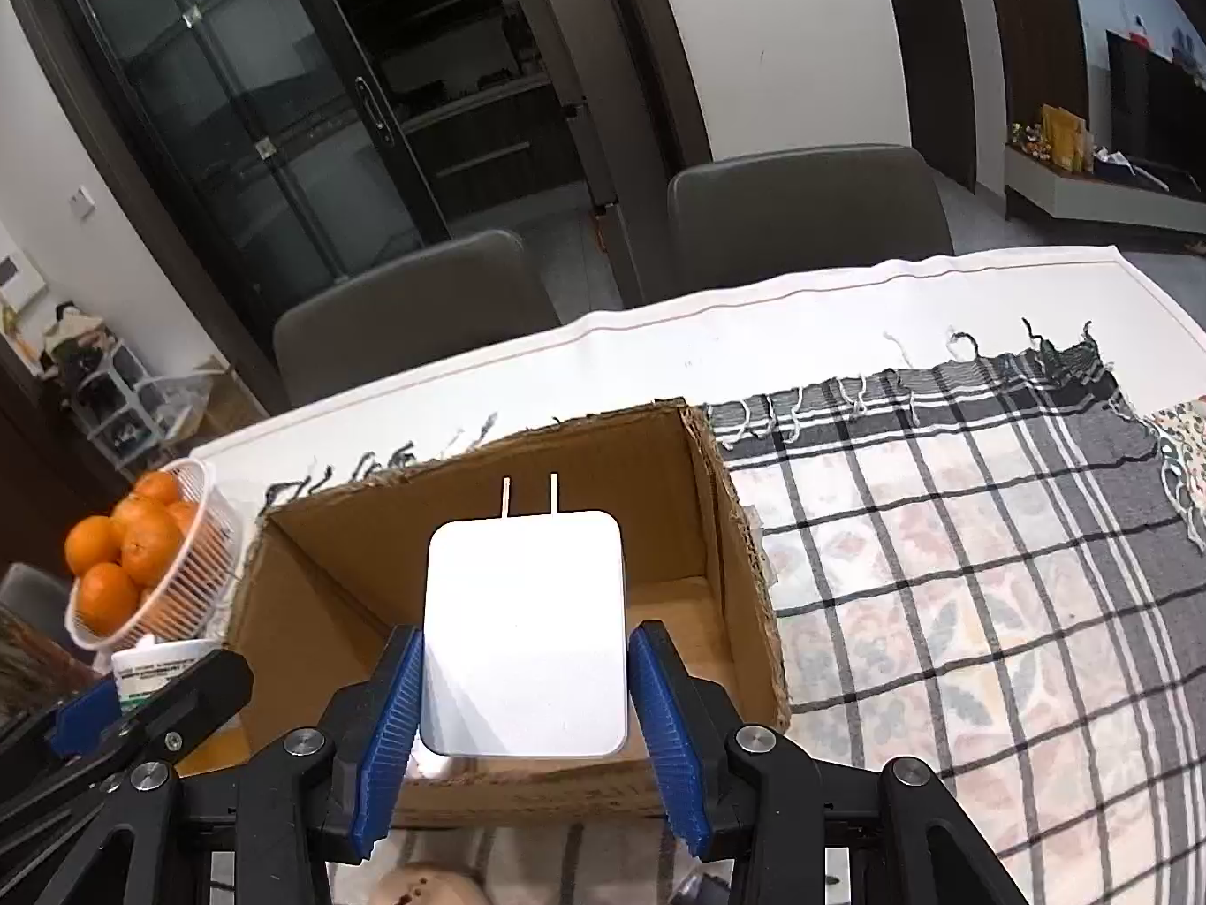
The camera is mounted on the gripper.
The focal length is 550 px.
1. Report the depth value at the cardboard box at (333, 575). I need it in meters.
0.318m
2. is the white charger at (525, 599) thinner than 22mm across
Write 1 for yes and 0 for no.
0
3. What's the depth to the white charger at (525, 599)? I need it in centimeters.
11.4cm
